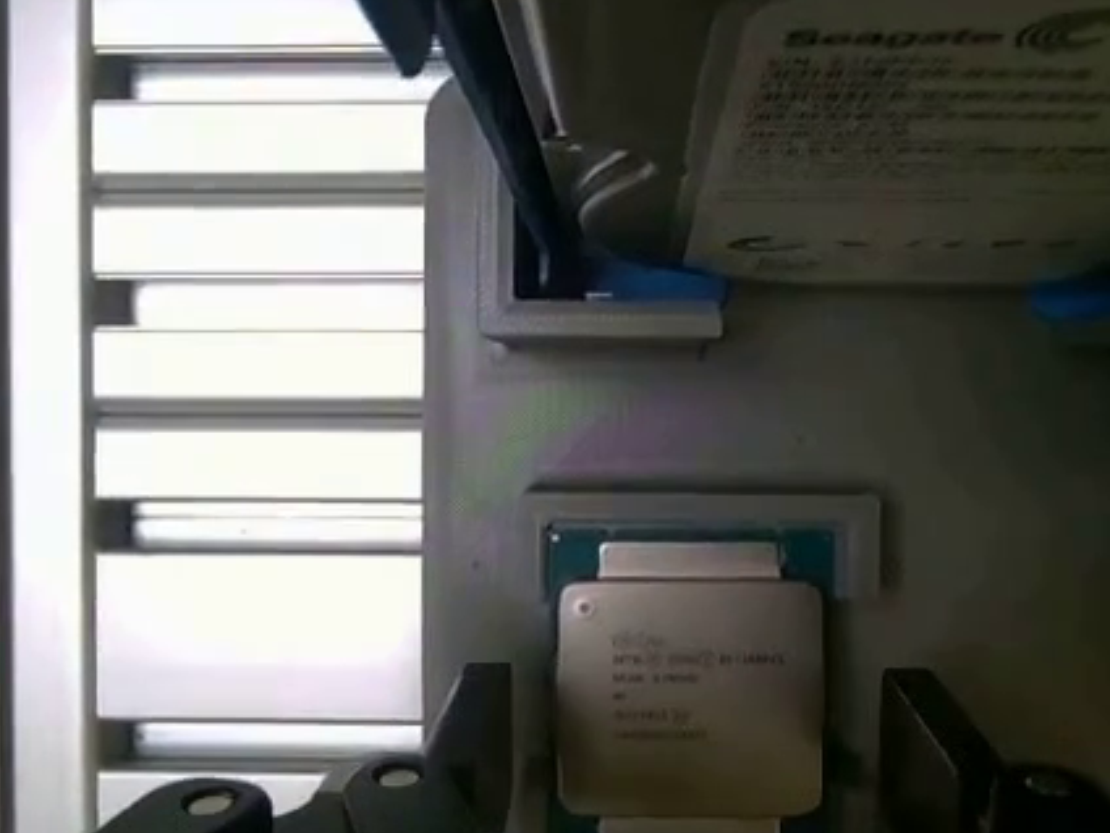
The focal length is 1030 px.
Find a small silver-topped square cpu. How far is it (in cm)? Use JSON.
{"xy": [692, 703], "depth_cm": 16.2}
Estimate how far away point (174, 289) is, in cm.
18.5
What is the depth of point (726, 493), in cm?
17.0
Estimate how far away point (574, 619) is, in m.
0.163
